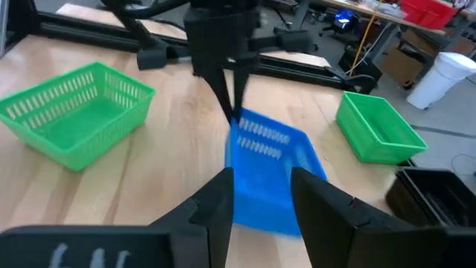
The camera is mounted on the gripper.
Relative to the end effector, the basket at pixel 268,167 falls on the right.
In the pointing direction, the distance still to close between the jaws and the basket at pixel 268,167 is 19.2 centimetres.
